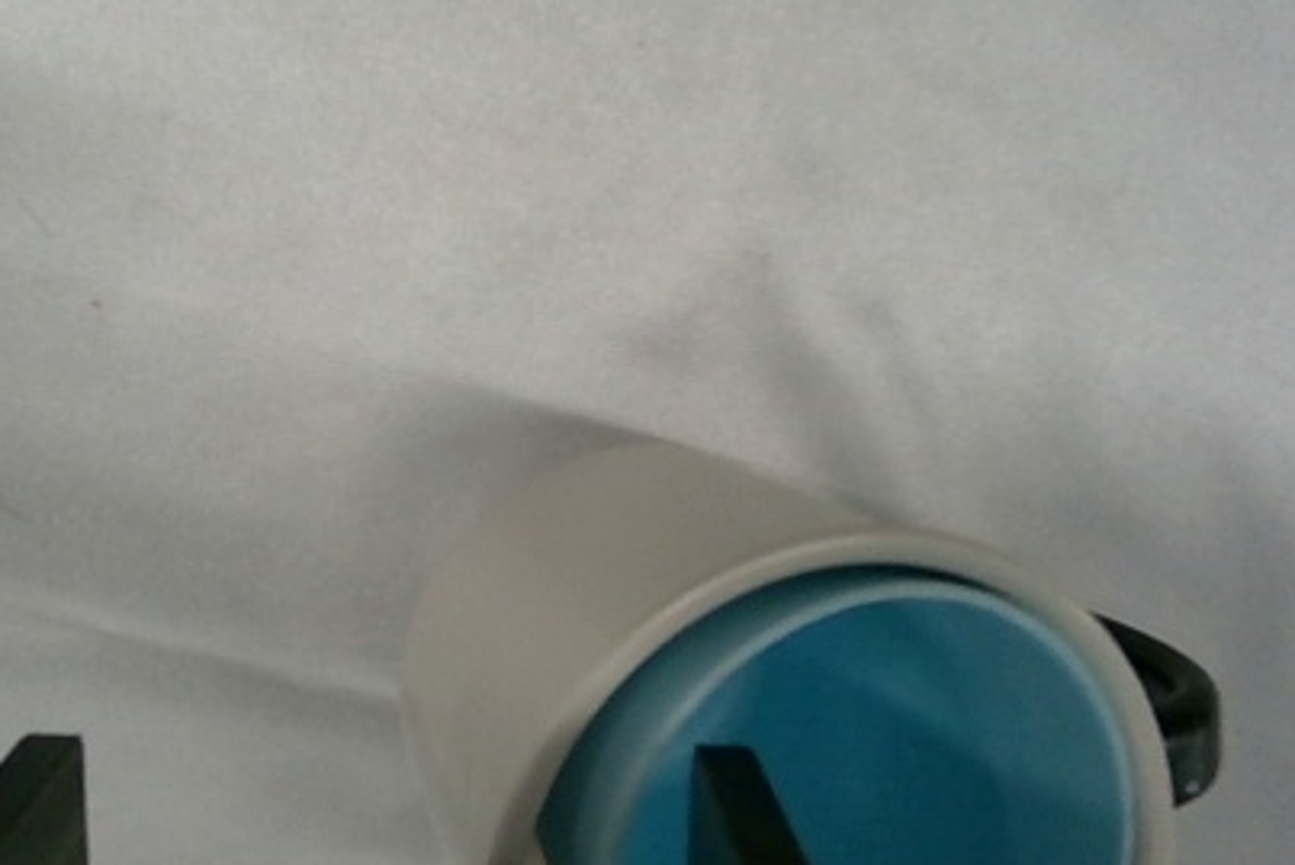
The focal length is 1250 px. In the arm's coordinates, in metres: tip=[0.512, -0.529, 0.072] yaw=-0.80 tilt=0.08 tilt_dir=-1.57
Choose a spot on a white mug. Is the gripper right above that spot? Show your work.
White mug: pixel (509, 657)
Going straight down, the gripper lands at: (388, 617)
Error right in the picture ≈ 0.018 m
Error up in the picture ≈ 0.012 m, after correcting for the viewing angle (in raw pixels, the point is below the landing spot)
Picture right, in the arm's axes = (cos(yaw), sin(yaw)) = (cos(-0.80), sin(-0.80)) = (0.697, -0.717)
Picture up, in the arm's axes = (-sin(yaw), cos(yaw)) = (0.717, 0.697)
Move = error right × picture right + error up × picture up = 0.018 × (0.697, -0.717) + 0.012 × (0.717, 0.697) = (0.021, -0.005) m
New position = tip + move = (0.512, -0.529) + (0.021, -0.005) = (0.533, -0.534) m
Length of the move = √(0.021² + (-0.005)²) = 0.022 m
Lined up (within 0.02 m)? 0.022 ≥ 0.02, so no
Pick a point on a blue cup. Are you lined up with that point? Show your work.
Blue cup: pixel (875, 815)
Going straight down, the gripper lands at: (388, 617)
Error right in the picture ≈ 0.082 m
Error up in the picture ≈ -0.025 m
Picture right, in the arm's axes = (cos(yaw), sin(yaw)) = (cos(-0.80), sin(-0.80)) = (0.697, -0.717)
Picture up, in the arm's axes = (-sin(yaw), cos(yaw)) = (0.717, 0.697)
Move = error right × picture right + error up × picture up = 0.082 × (0.697, -0.717) + (-0.025) × (0.717, 0.697) = (0.039, -0.076) m
New position = tip + move = (0.512, -0.529) + (0.039, -0.076) = (0.551, -0.605) m
Length of the move = √(0.039² + (-0.076)²) = 0.085 m
Lined up (within 0.02 m)? 0.085 ≥ 0.02, so no
